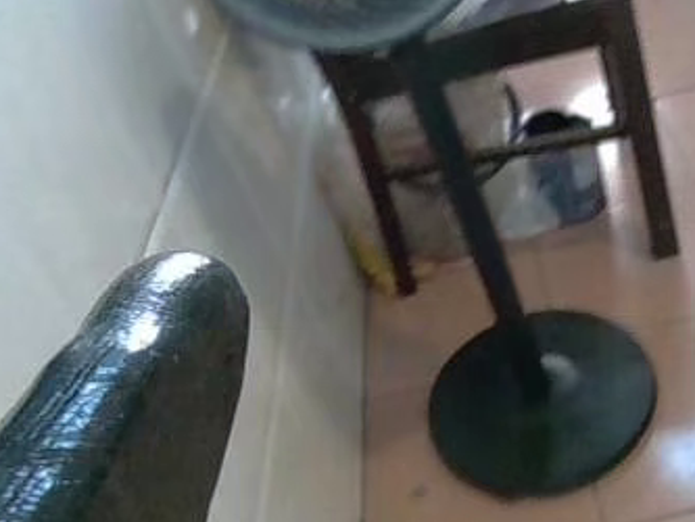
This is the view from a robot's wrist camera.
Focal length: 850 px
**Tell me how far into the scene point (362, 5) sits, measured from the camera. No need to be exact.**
approximately 61 centimeters

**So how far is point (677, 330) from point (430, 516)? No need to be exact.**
approximately 37 centimeters

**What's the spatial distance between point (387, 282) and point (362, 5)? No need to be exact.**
approximately 65 centimeters

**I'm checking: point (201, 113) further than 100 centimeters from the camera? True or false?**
false

